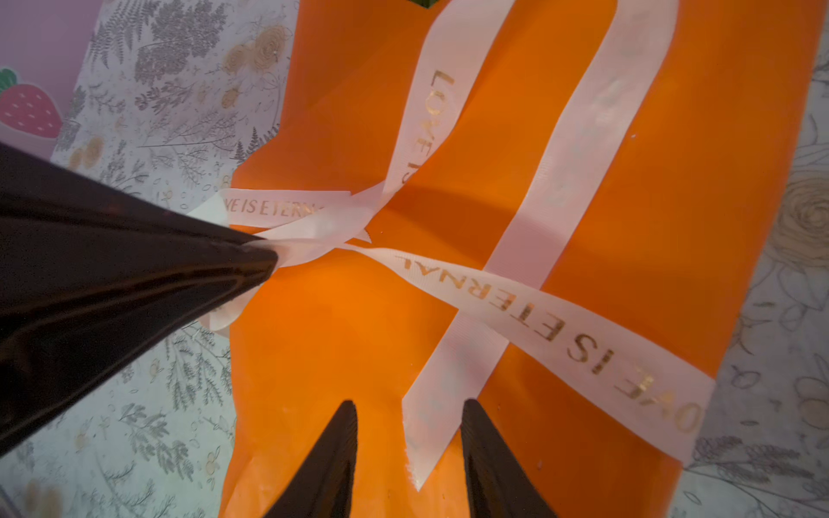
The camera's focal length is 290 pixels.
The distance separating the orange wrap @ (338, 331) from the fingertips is 6.9 cm.
